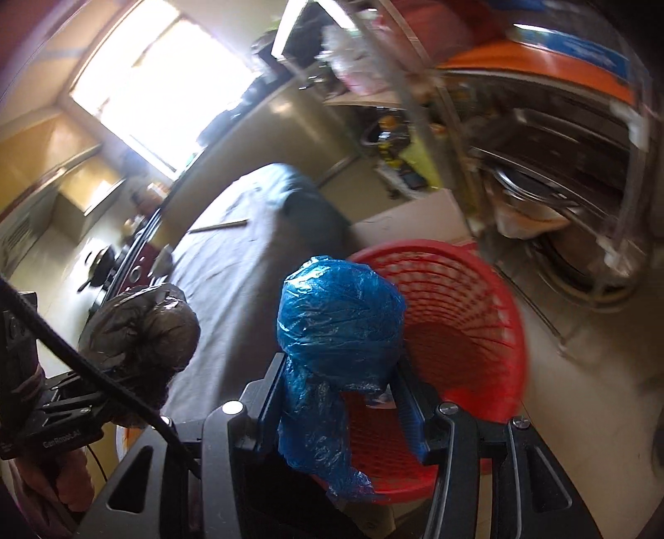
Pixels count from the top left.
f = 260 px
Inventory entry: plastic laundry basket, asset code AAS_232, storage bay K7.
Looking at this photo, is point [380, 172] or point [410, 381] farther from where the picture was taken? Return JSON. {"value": "point [380, 172]"}
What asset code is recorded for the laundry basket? The recorded asset code is AAS_232.
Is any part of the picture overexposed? Yes, the window is so bright that it's washed out to white.
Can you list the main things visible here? Plastic bags, basket, grippers, cloth, metal shelves, window
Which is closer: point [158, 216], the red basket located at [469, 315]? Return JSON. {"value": "red basket located at [469, 315]"}
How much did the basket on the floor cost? I can't tell its price from the photo.
